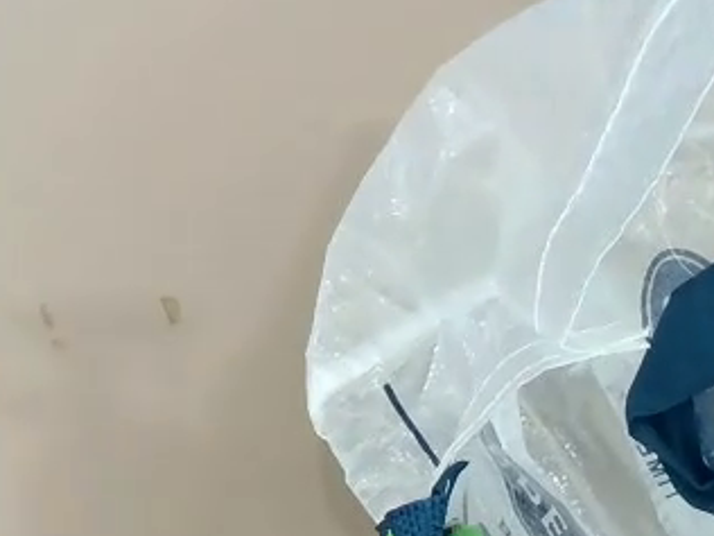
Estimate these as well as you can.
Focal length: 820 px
Question: From the camera, how far is the spot at pixel (190, 254), in centimetres?
Answer: 37.0 centimetres.

Question: Compute the norm of the vector from the spot at pixel (229, 188) to the spot at pixel (197, 177). Measure in centimetres.
Answer: 1.6 centimetres.

Question: what's the real distance the spot at pixel (73, 498) to the spot at pixel (263, 105)
Measure in centimetres.
Answer: 20.1 centimetres.

Question: The spot at pixel (193, 534) is how far from the camera, in centimetres?
Answer: 35.6 centimetres.

Question: Compute the norm of the vector from the spot at pixel (193, 534) to the spot at pixel (299, 277). Measure in centimetres.
Answer: 12.7 centimetres.

Question: The spot at pixel (229, 188) is how far from the camera, in centimetres?
Answer: 37.4 centimetres.

